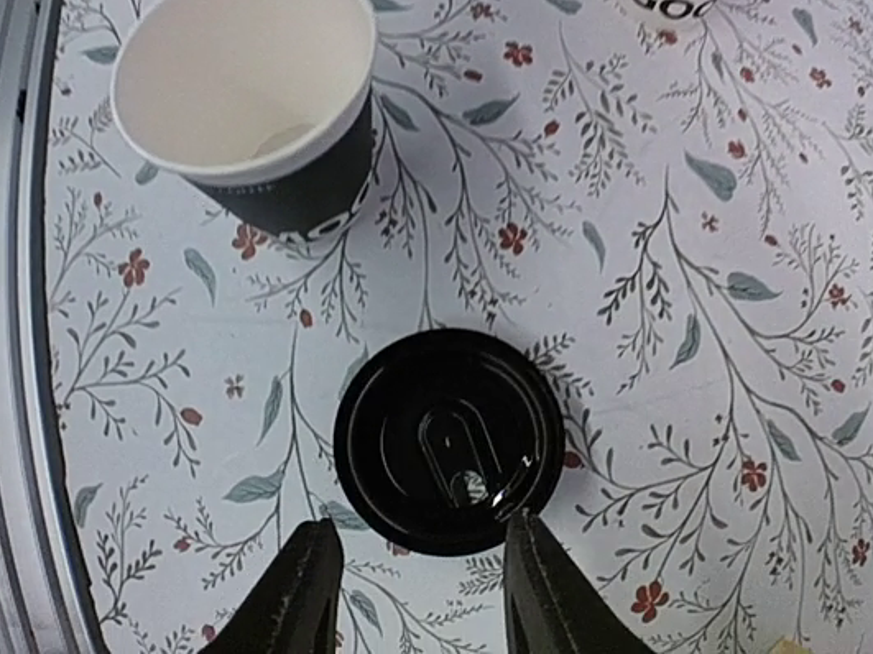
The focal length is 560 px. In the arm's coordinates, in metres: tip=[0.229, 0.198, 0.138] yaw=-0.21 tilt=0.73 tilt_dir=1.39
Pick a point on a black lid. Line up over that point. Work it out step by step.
Black lid: at (449, 428)
Spot straight below the gripper: (425, 473)
Gap right in the picture ≈ 0.010 m
Gap up in the picture ≈ 0.020 m
Picture right, in the arm's axes = (cos(yaw), sin(yaw)) = (cos(-0.21), sin(-0.21)) = (0.978, -0.208)
Picture up, in the arm's axes = (-sin(yaw), cos(yaw)) = (0.208, 0.978)
Move = gap right × picture right + gap up × picture up = 0.010 × (0.978, -0.208) + 0.020 × (0.208, 0.978) = (0.014, 0.017) m
Goal = tip + move = (0.229, 0.198) + (0.014, 0.017) = (0.243, 0.215) m
Length of the move = √(0.014² + 0.017²) = 0.022 m
Lined up before moving (within 0.02 m)? 0.022 ≥ 0.02, so no
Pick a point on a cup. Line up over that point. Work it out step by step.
Cup: at (240, 82)
Spot straight below the gripper: (425, 473)
Gap right in the picture ≈ -0.072 m
Gap up in the picture ≈ 0.155 m
Picture right, in the arm's axes = (cos(yaw), sin(yaw)) = (cos(-0.21), sin(-0.21)) = (0.978, -0.208)
Picture up, in the arm's axes = (-sin(yaw), cos(yaw)) = (0.208, 0.978)
Move = gap right × picture right + gap up × picture up = -0.072 × (0.978, -0.208) + 0.155 × (0.208, 0.978) = (-0.038, 0.167) m
Goal = tip + move = (0.229, 0.198) + (-0.038, 0.167) = (0.191, 0.365) m
Length of the move = √((-0.038)² + 0.167²) = 0.171 m
Lined up before moving (within 0.02 m)? 0.171 ≥ 0.02, so no
